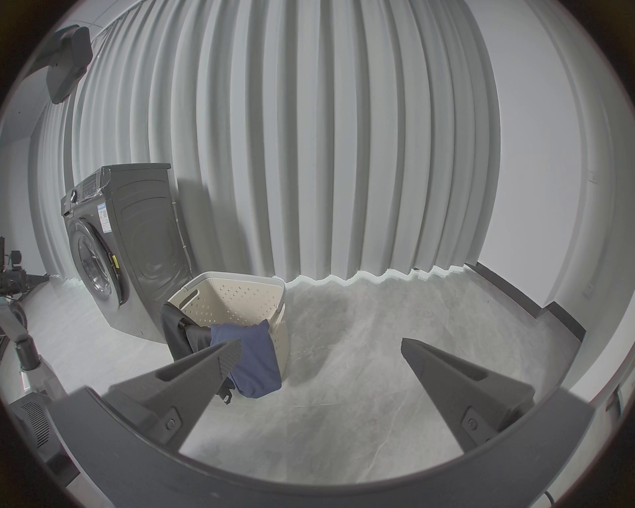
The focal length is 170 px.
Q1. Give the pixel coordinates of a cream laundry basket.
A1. (225,291)

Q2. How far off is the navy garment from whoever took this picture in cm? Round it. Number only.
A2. 37

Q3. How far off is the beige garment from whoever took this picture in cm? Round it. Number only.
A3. beige garment not found

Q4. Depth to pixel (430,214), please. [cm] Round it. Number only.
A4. 103

